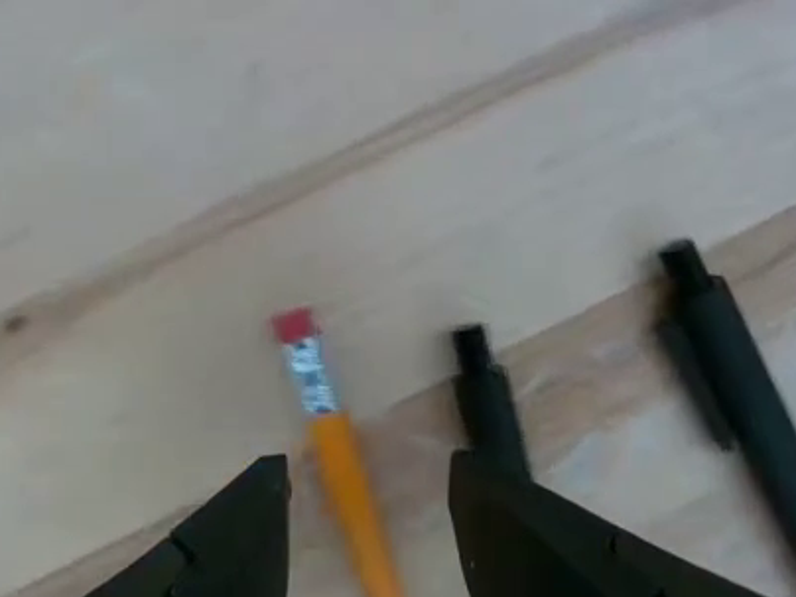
how far to the dark pen at pixel <706, 335> from gripper tips in each direction
(1) 6.9 cm right, 1.7 cm up, 2.3 cm forward
(2) 6.9 cm left, 1.7 cm up, 2.3 cm forward
=> 1
How far ahead of the fingertips is the pencil at pixel <343, 473>, measured along the gripper's pointing direction?
=> 1.3 cm.
How far does the pencil at pixel <343, 473> sit to either side of the jaws?
=> 0.3 cm left.
